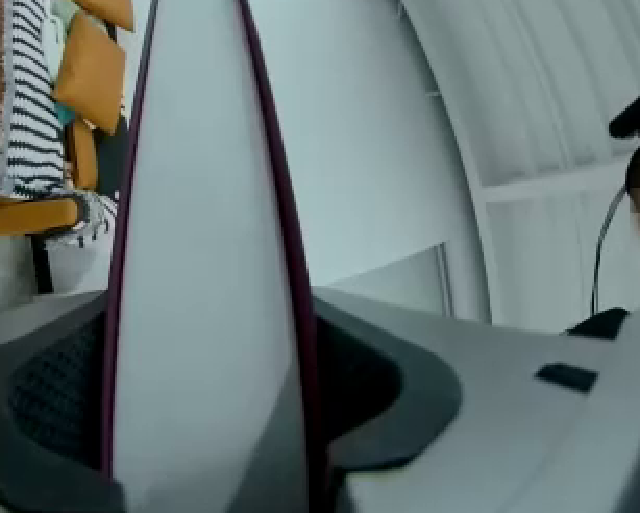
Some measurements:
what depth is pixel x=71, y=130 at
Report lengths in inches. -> 40.3 in
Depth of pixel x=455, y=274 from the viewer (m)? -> 2.296 m
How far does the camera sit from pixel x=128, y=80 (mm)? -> 1312 mm
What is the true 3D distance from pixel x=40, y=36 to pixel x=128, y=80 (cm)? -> 60.6 cm
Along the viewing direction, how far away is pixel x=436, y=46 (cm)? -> 192.8 cm
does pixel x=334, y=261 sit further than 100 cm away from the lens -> Yes
